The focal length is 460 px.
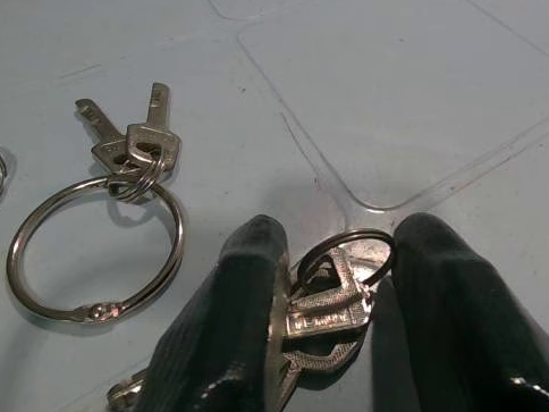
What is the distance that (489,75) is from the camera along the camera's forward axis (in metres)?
0.158

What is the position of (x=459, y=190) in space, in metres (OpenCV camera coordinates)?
(0.051, -0.004, 0.124)

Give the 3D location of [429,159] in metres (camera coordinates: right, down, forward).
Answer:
(0.045, -0.014, 0.132)

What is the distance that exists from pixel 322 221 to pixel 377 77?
0.068m

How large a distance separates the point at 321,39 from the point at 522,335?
13.8 cm

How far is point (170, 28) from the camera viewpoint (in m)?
0.176

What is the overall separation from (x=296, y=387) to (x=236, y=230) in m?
0.039

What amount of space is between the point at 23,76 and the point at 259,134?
0.277 feet

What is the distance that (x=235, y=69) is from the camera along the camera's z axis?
0.160 metres

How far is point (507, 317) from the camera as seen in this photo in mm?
63

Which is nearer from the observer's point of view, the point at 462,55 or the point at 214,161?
the point at 214,161

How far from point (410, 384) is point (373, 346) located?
0.48 inches

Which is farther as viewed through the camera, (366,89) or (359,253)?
(366,89)

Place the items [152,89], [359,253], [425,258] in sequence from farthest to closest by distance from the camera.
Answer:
[152,89]
[359,253]
[425,258]

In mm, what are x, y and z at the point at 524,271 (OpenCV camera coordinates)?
(60, 16, 107)

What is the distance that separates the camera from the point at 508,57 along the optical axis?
165 millimetres

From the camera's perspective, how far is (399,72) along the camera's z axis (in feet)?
0.525

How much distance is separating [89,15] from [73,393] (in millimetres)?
146

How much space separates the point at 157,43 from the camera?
0.556ft

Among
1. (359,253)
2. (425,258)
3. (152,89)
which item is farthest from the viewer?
(152,89)

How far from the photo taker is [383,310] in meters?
0.109

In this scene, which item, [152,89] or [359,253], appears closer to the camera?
[359,253]

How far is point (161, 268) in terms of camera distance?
109mm
